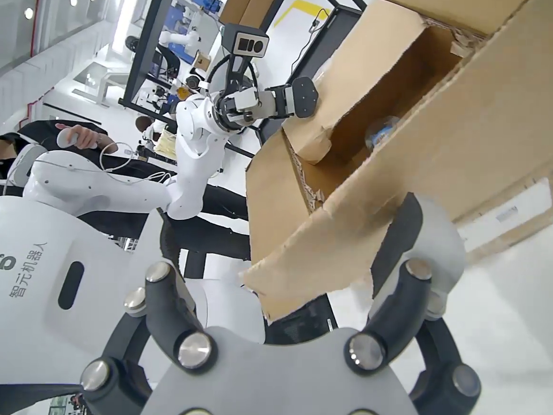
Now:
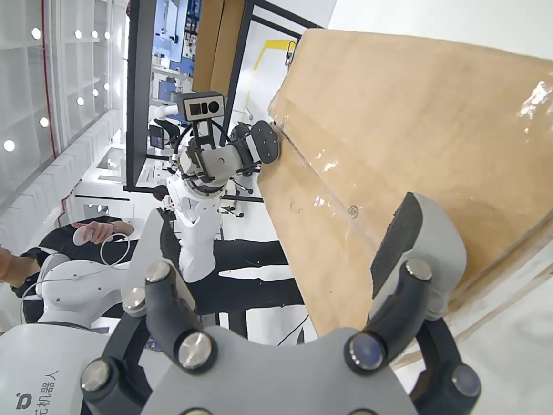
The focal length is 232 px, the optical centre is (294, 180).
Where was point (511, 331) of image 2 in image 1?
[464, 289]
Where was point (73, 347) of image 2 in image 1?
[64, 227]
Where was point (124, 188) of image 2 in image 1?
[120, 102]
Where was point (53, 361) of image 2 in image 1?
[42, 235]
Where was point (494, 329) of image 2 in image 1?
hidden
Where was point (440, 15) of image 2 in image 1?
hidden
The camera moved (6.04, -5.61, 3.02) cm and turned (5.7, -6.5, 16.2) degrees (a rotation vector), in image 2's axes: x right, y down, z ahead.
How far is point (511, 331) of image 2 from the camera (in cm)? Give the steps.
Same point in image 1: (464, 289)
Lens distortion: too large to triangulate
Estimated depth ~ 21.2 cm
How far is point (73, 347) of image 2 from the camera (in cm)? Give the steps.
Same point in image 1: (64, 227)
Lens distortion: too large to triangulate
Estimated depth ~ 30.9 cm
